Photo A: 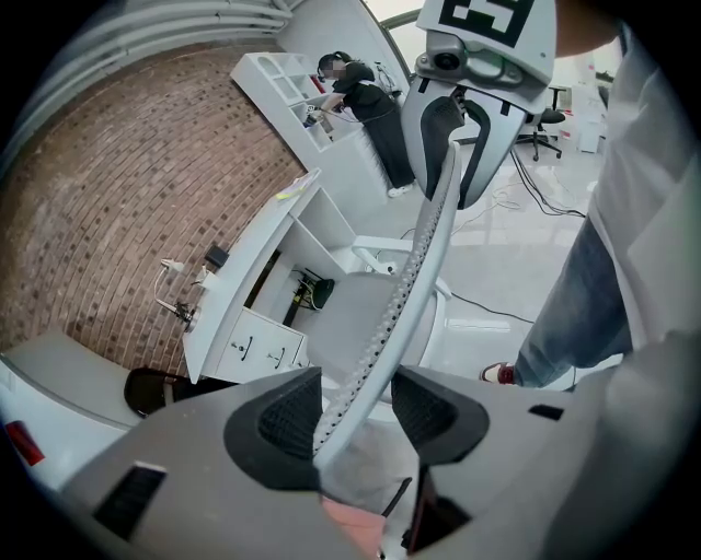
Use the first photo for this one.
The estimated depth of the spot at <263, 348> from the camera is 689 millimeters.
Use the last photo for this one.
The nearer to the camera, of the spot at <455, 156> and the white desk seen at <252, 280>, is the spot at <455, 156>.
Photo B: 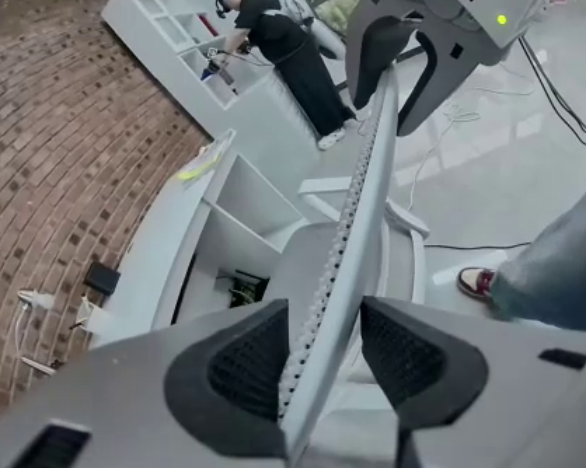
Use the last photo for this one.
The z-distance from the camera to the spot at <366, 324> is 109 millimeters.
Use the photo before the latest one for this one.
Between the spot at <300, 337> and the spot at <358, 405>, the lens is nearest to the spot at <358, 405>.
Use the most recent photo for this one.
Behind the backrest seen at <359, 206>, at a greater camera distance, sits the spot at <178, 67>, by 946 millimeters.
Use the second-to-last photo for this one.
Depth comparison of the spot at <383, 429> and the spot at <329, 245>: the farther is the spot at <329, 245>.
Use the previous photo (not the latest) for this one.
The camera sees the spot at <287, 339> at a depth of 804 millimeters.
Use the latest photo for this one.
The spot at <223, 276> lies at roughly 1256 millimeters from the camera.
